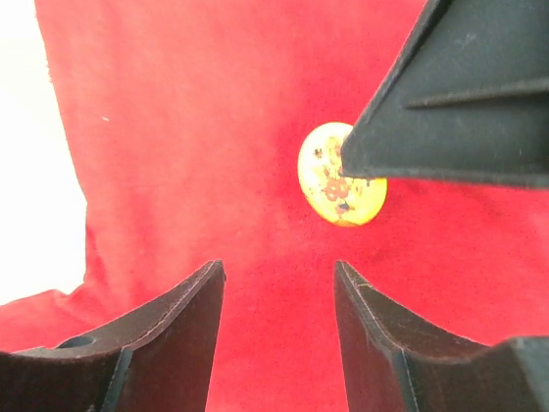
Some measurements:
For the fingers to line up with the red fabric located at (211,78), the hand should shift 1.6 inches to the left.
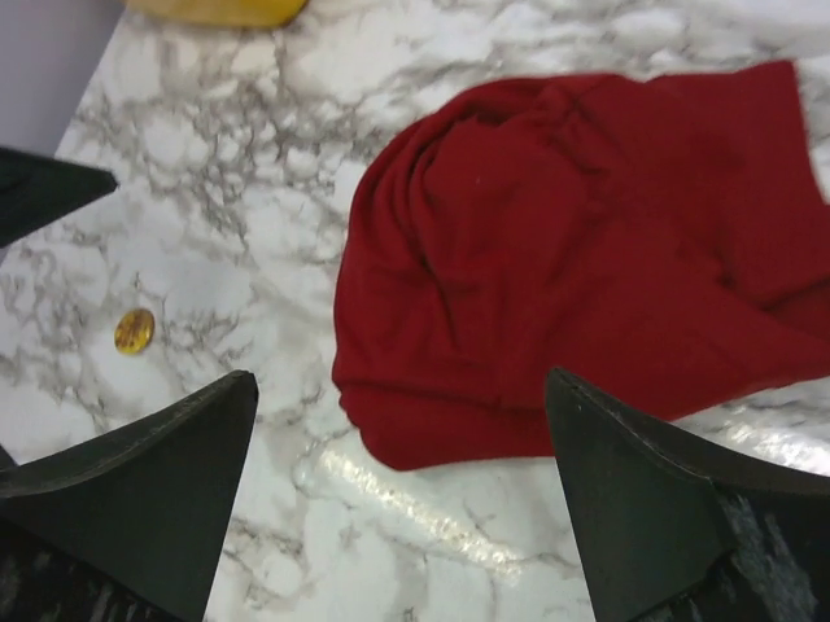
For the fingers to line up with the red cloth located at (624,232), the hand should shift 4.2 inches to the right.
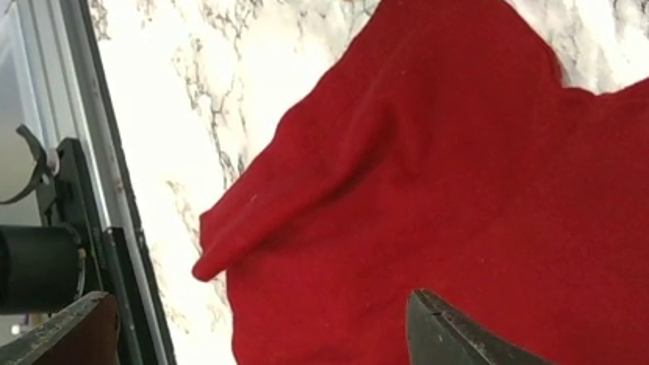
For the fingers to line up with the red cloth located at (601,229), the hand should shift 4.3 inches to the right.
